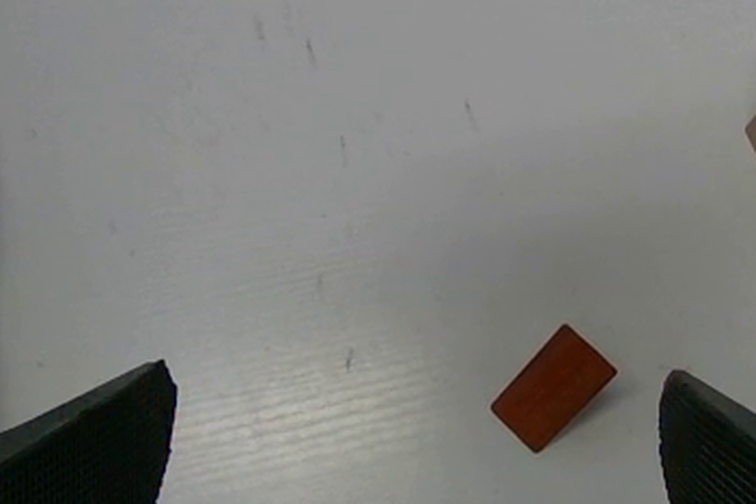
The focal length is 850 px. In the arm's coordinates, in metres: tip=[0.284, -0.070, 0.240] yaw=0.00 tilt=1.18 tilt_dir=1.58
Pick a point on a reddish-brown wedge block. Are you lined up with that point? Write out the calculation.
Reddish-brown wedge block: pixel (565, 375)
Where the gripper would land if it went straight down: (435, 473)
Gap right in the picture ≈ 0.054 m
Gap up in the picture ≈ 0.039 m
Picture right, in the arm's axes = (cos(yaw), sin(yaw)) = (cos(0.00), sin(0.00)) = (1.000, 0.000)
Picture up, in the arm's axes = (-sin(yaw), cos(yaw)) = (0.000, 1.000)
Move = gap right × picture right + gap up × picture up = 0.054 × (1.000, 0.000) + 0.039 × (0.000, 1.000) = (0.054, 0.039) m
Target = tip + move = (0.284, -0.070) + (0.054, 0.039) = (0.338, -0.031) m
Length of the move = √(0.054² + 0.039²) = 0.067 m
Lined up (within 0.02 m)? 0.067 ≥ 0.02, so no
